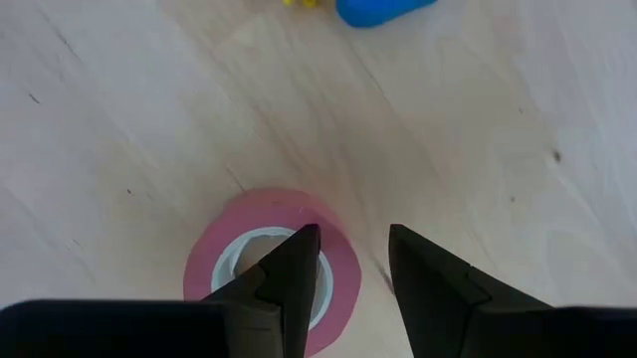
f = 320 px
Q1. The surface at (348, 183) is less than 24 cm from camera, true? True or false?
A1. true

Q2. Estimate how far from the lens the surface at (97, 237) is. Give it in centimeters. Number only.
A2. 11.7

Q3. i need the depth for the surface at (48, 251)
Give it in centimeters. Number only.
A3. 11.8

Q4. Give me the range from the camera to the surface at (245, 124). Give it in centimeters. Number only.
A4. 11.0

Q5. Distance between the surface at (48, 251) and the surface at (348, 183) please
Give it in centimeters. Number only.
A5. 11.4

